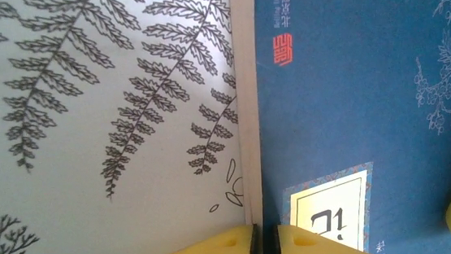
Across and up/down, how far is the blue book at x=382, y=31 from where the TCP is pointing, in cm?
Answer: right by 3.4 centimetres and up by 5.6 centimetres
gripper pushed 5 centimetres where it points... still short of the blue book at x=382, y=31? True or false?
Answer: false
